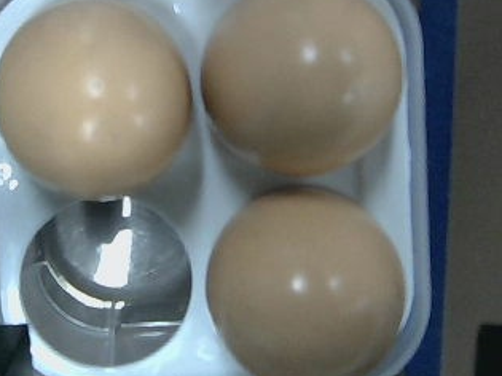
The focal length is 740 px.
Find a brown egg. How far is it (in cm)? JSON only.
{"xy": [305, 271], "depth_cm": 14.4}
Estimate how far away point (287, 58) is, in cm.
14.4
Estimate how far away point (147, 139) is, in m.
0.14
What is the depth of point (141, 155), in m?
0.14
